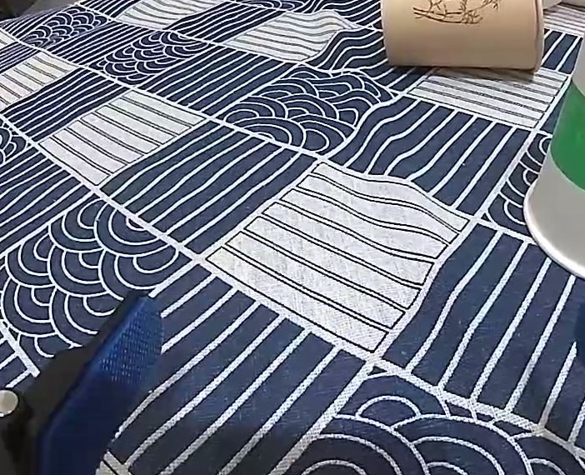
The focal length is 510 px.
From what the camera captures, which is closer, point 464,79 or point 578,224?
point 578,224

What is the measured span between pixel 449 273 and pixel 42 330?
0.14 m

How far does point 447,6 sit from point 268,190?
135 mm

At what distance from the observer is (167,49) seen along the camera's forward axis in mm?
337

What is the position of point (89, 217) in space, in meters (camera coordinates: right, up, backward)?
(-0.089, 0.006, -0.211)

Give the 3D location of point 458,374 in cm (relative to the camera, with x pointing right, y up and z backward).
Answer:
(4.6, -4.1, -13.9)

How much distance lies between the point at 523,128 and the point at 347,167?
9.0cm

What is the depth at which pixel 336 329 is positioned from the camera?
0.16 m

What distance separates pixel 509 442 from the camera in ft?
0.40

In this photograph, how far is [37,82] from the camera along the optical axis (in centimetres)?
32.9

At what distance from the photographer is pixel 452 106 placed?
24.4cm

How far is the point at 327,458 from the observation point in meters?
0.13

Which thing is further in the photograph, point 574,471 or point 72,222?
point 72,222

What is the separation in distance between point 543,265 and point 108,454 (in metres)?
0.15

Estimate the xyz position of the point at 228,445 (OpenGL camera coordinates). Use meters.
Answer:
(-0.019, -0.058, -0.133)

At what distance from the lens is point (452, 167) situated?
0.21 m

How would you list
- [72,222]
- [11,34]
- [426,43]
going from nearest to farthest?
[72,222] < [426,43] < [11,34]

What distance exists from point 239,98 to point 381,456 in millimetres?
205

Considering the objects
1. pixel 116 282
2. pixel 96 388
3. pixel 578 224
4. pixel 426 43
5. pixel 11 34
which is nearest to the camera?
pixel 96 388

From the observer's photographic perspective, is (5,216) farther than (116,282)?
Yes

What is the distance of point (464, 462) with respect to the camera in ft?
0.39

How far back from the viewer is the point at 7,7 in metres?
0.72
